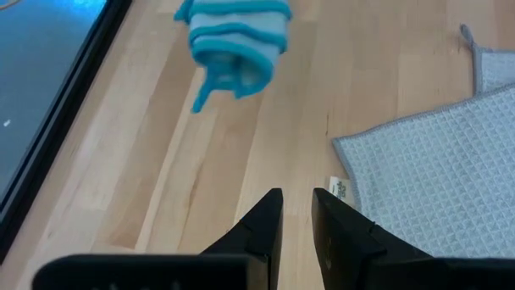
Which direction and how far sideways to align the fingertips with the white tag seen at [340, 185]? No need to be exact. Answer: 5 centimetres to the right, approximately.
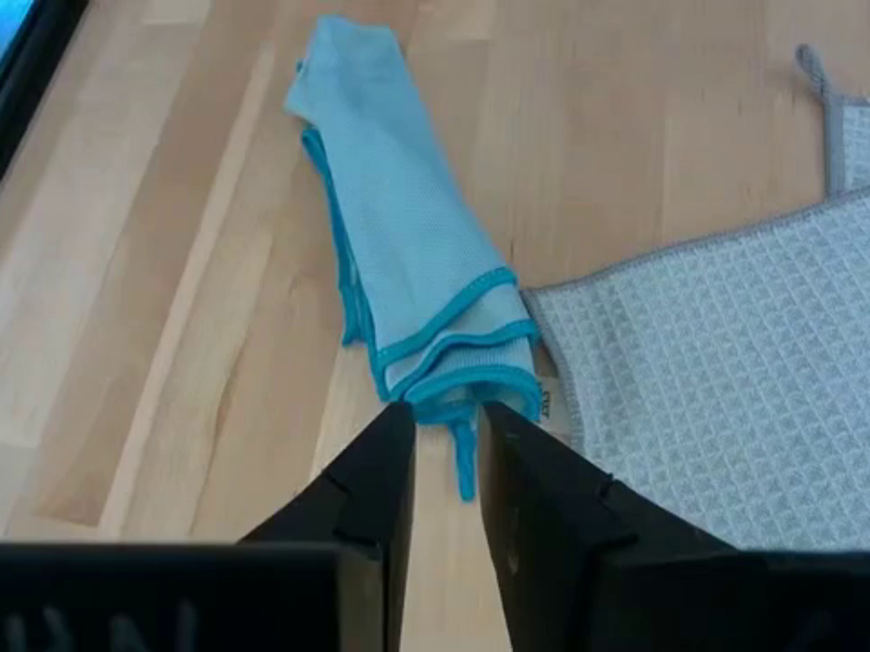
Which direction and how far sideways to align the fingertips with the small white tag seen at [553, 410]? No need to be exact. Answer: 5 centimetres to the right, approximately.
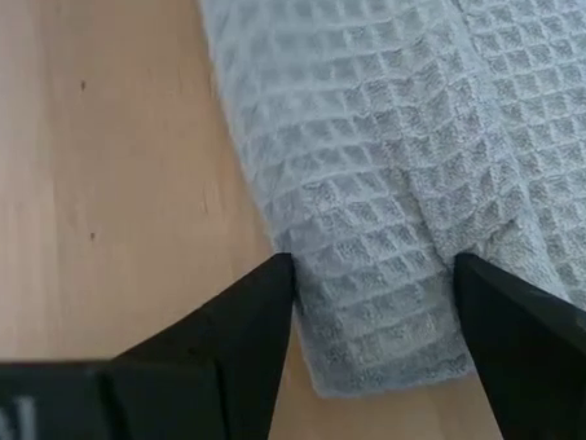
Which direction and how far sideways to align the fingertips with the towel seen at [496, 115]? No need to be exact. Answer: 3 centimetres to the right, approximately.
